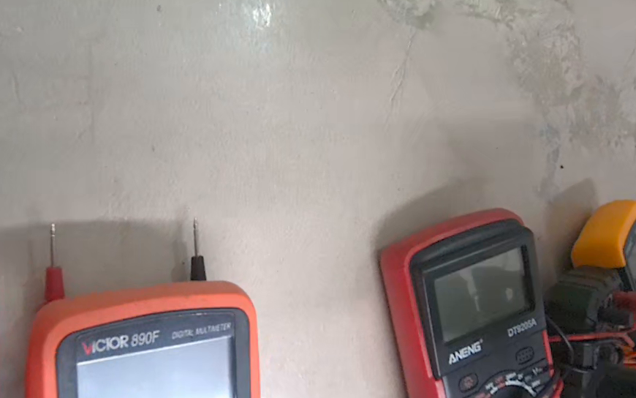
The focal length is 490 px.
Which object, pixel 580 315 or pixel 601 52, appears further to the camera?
pixel 601 52

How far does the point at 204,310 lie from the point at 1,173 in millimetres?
90

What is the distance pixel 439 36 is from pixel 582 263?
176mm

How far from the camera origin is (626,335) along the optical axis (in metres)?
0.324

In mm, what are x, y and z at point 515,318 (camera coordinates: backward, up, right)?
(-278, -62, 105)

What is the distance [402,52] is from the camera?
0.292 m

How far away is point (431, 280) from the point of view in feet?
0.830

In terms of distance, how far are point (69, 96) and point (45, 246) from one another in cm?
5.6

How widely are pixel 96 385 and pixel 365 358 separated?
155 mm

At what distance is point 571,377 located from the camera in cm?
30.1

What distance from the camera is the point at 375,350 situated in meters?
0.271

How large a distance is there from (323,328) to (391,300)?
0.134ft

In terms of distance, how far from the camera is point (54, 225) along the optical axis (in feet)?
0.590

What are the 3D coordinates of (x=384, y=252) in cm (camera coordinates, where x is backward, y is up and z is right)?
(-27.1, -2.7, 3.4)

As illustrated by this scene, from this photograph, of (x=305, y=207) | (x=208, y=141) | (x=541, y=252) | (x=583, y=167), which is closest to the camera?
(x=208, y=141)

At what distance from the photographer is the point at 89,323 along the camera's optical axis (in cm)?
14.5

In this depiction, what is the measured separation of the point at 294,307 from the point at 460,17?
201 millimetres

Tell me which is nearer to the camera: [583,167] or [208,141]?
[208,141]

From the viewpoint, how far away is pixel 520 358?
0.280 meters

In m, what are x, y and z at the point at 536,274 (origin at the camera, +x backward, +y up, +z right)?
(-0.287, -0.040, 0.118)

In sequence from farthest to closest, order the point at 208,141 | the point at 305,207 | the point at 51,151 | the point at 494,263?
the point at 494,263 → the point at 305,207 → the point at 208,141 → the point at 51,151

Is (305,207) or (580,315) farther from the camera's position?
(580,315)

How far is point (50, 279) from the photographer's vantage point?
0.557ft
